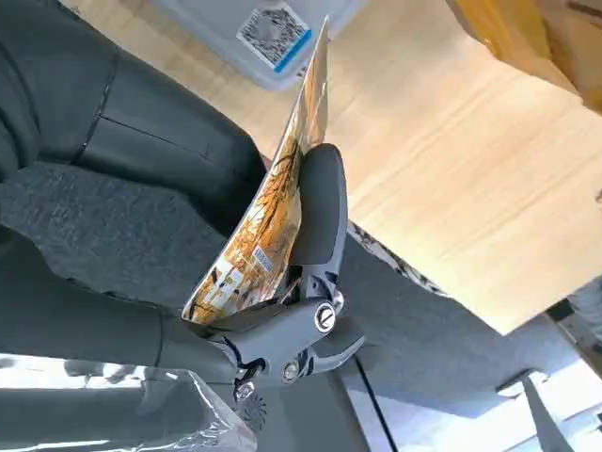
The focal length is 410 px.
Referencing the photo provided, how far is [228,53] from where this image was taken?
16.4cm

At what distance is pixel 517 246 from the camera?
39.3 centimetres

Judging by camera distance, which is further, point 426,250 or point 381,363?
point 381,363

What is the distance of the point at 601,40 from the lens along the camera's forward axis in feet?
0.39

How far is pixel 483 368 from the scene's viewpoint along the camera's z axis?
294.2cm

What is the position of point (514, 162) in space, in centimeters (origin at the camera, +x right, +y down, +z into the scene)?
(16.0, -4.7, 31.1)

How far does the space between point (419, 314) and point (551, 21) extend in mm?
2085

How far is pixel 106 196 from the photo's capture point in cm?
108.0

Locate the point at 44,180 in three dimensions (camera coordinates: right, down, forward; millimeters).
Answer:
(-650, -116, 995)

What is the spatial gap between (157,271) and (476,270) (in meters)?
1.13

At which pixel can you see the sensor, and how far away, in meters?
[263, 33], 0.162 meters

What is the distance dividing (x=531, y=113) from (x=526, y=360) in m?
3.40

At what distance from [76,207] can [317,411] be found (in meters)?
0.83

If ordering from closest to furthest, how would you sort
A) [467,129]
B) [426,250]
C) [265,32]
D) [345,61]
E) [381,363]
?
[265,32] → [345,61] → [467,129] → [426,250] → [381,363]

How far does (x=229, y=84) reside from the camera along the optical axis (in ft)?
0.66

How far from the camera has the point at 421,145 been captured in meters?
0.27

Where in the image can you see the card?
(266, 222)

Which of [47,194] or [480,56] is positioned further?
[47,194]

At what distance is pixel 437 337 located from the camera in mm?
2345
